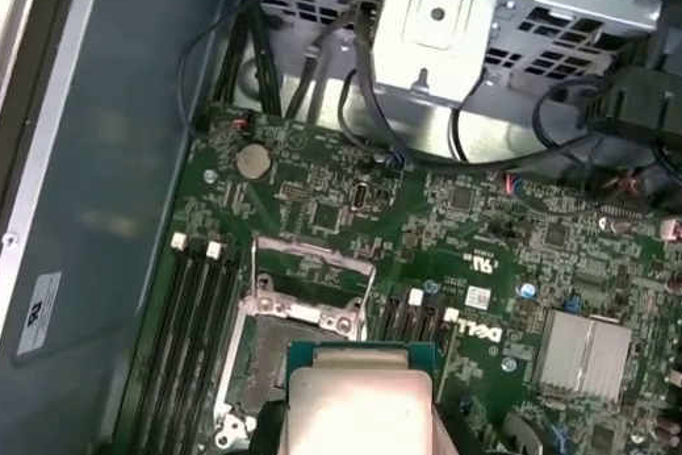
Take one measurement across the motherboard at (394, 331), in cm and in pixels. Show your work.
Physical size ≈ 30.4 cm
Endpoints: (154, 280), (668, 390)
Size in the image = √((668 − 154)² + (390 − 280)²) = 526 px
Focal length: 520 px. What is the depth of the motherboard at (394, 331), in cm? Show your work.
Depth = focal length × physical size ÷ size in the image = 520 × 30.4 ÷ 526 = 30.1 cm
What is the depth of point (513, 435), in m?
0.26
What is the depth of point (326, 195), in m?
0.31
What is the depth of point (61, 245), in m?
0.20
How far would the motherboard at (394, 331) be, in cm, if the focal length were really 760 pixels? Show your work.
Depth = focal length × physical size ÷ size in the image = 760 × 30.4 ÷ 526 = 43.9 cm
